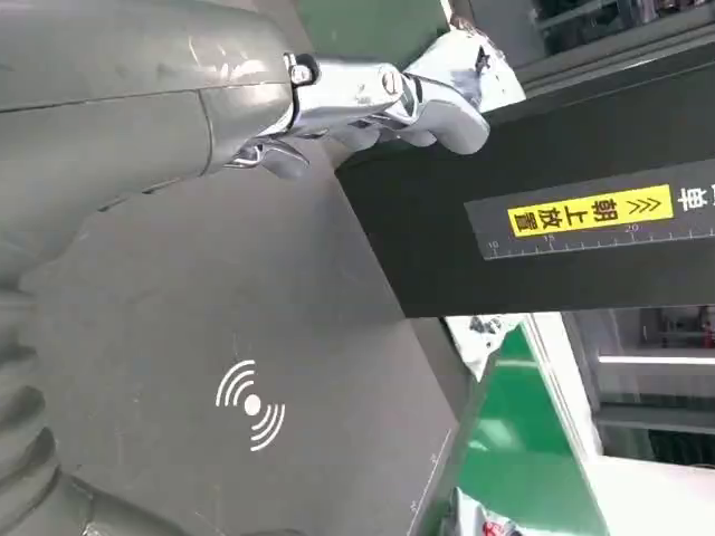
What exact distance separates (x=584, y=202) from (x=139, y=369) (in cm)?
26.1

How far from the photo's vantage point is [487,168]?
303 millimetres

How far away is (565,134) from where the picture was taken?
0.268 metres

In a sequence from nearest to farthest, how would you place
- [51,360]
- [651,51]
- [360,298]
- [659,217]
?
[51,360] → [659,217] → [360,298] → [651,51]

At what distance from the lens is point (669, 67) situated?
23.2cm

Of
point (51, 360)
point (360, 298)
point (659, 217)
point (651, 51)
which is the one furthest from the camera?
point (651, 51)

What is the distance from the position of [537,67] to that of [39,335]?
2.809m

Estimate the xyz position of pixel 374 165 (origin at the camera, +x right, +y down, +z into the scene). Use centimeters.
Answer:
(1.3, -7.4, 34.6)

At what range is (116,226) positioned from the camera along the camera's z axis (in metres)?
0.224

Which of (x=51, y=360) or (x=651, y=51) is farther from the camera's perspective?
(x=651, y=51)

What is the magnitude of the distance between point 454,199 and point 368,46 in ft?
0.761

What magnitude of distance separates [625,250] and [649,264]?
0.016 meters

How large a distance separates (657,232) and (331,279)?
210 mm

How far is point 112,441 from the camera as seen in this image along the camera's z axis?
0.689ft

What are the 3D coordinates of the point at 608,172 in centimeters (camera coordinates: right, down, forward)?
(14.2, -5.4, 26.7)

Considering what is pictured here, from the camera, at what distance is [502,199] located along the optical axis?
310mm

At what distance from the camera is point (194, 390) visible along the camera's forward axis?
24.7 centimetres

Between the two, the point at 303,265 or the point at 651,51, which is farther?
the point at 651,51

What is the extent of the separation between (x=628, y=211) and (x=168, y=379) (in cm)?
26.8

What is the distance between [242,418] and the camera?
271mm

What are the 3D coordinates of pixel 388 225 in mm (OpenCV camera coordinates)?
(24, -33, 369)

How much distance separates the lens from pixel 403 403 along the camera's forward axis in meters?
0.414

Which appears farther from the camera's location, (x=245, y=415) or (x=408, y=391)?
(x=408, y=391)
